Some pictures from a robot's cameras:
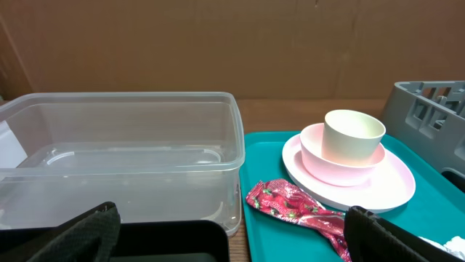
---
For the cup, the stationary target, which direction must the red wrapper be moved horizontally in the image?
right

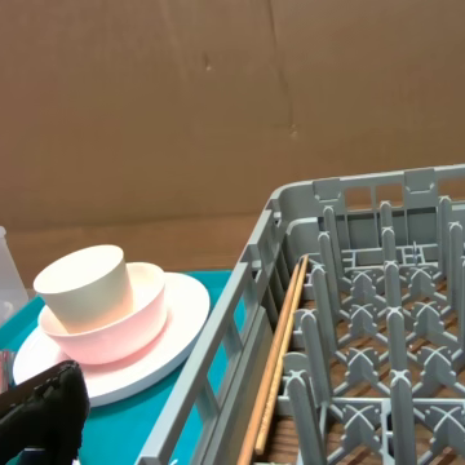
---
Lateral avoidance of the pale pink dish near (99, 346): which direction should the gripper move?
right

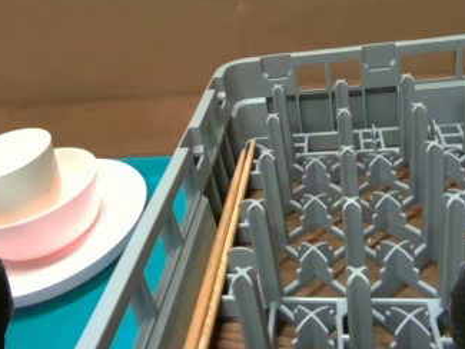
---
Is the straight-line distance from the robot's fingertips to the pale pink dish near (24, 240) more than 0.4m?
No.

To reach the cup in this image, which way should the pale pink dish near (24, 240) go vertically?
up

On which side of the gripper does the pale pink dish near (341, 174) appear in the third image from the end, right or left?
right

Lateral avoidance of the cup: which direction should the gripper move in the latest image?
right

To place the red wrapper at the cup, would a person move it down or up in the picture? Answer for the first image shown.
up

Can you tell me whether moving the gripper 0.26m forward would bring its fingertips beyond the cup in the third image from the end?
Yes.

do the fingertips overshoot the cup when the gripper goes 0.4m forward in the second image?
Yes.

